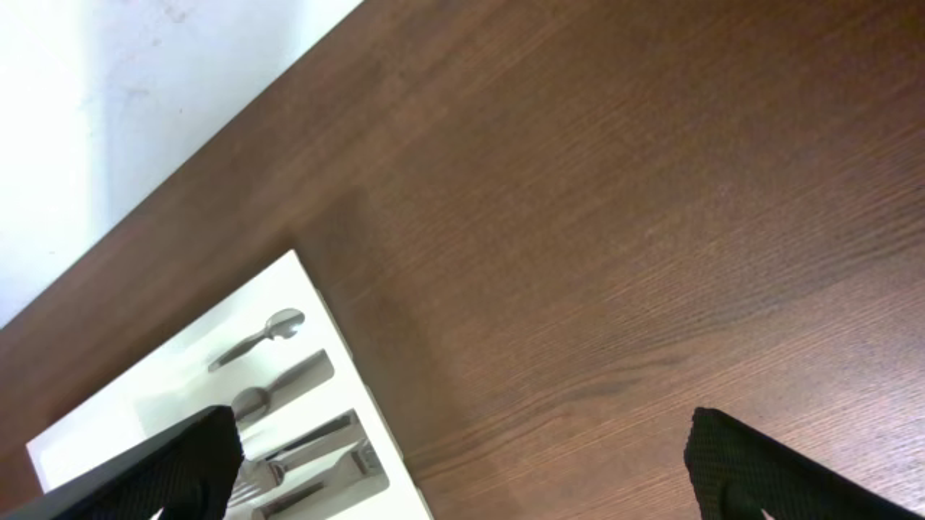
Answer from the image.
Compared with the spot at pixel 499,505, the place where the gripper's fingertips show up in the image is higher.
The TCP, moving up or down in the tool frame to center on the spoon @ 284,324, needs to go 18 cm down.
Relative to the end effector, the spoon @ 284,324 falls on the left.
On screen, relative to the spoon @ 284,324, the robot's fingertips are lower.
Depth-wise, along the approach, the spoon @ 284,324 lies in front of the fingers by 32 cm.
